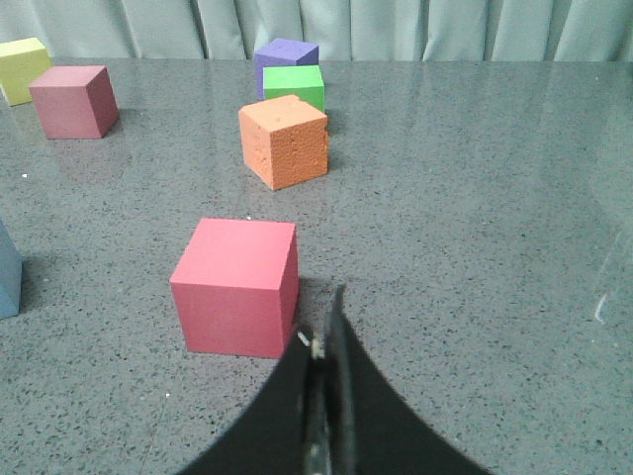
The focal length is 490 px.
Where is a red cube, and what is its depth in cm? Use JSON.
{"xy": [233, 281], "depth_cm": 26.7}
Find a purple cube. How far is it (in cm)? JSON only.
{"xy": [282, 51], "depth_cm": 58.0}
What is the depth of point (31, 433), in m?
0.263
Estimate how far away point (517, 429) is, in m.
0.259
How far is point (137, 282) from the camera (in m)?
0.355
